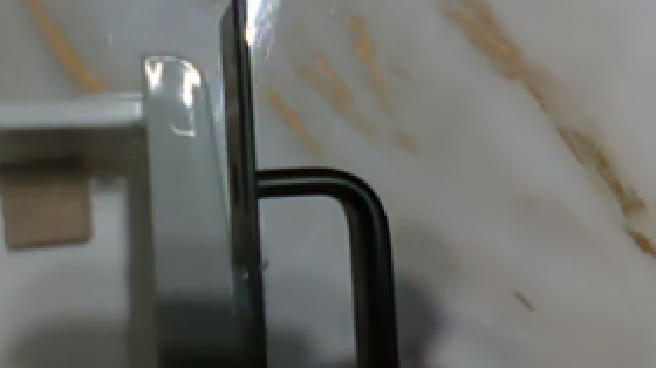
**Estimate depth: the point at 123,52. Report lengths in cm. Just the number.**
36.5

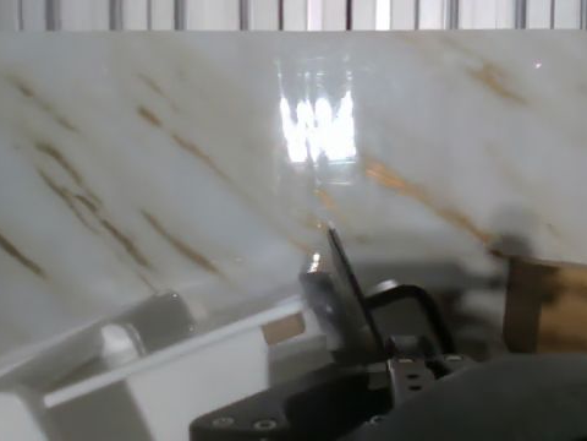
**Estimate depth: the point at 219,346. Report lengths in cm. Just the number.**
28.7

